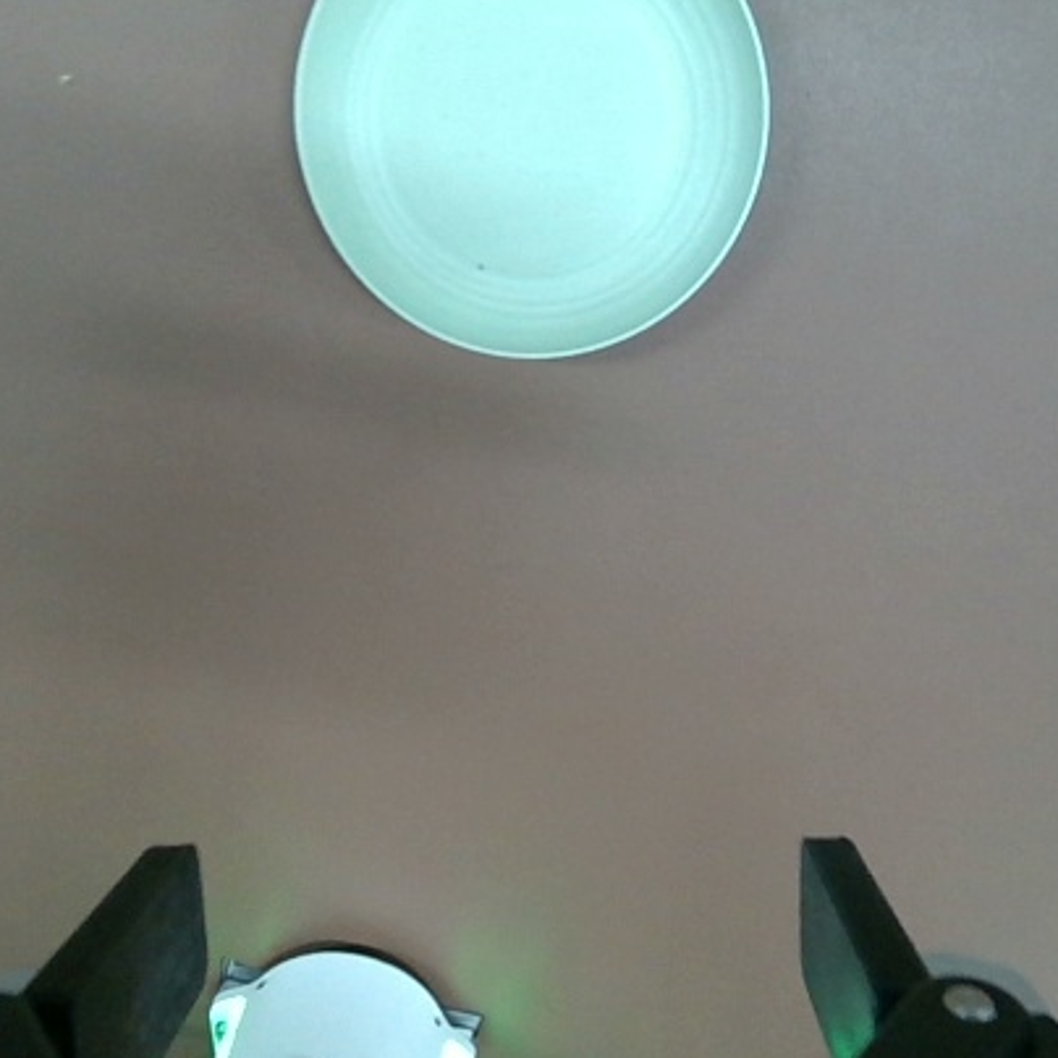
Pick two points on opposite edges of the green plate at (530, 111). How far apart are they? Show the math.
True span: about 22.9 cm
Edge pixels: (294, 108), (768, 108)
Apparent span = 768 - 294 = 474 px
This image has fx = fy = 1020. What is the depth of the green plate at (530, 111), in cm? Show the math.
Depth = focal length * true span / apparent span = 1020 * 22.9 / 474 = 49.3 cm
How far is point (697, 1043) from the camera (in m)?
0.708
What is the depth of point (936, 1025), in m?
0.101
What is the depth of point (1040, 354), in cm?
53.3
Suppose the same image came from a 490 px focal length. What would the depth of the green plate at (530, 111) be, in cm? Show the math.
Depth = focal length * true span / apparent span = 490 * 22.9 / 474 = 23.7 cm
